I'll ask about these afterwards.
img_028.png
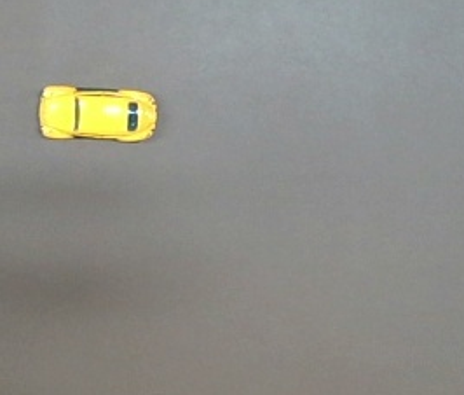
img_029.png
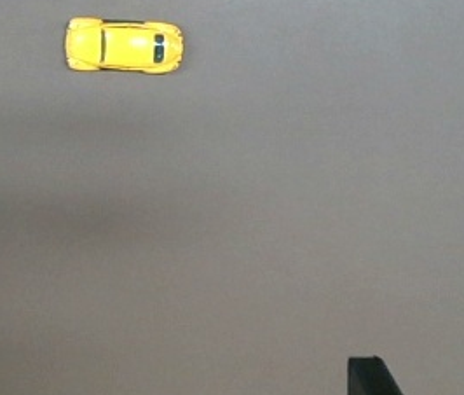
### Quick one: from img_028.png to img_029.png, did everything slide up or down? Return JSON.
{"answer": "up"}

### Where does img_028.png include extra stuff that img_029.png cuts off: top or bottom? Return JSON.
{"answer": "top"}

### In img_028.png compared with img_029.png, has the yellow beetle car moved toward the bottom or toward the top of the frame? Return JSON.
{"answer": "toward the bottom"}

